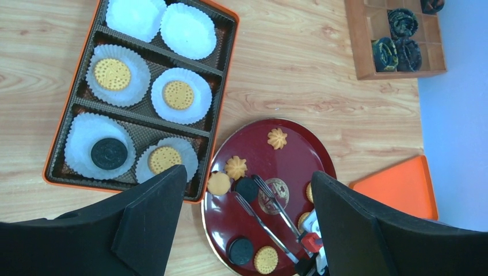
Question: Suppose a haze effect is added that grows stronger toward the top of the picture; which of the golden cookie @ <112, 72> or the black cookie @ <109, 149> looks hazier?
Answer: the golden cookie

Question: Which side border of the image, right or left, has more space between it and the tray @ <148, 127>?
Answer: right

Question: Suppose the planner mirrors the frame horizontally. Which side, right or left, holds the black cookie @ <109, 149>?
Answer: right

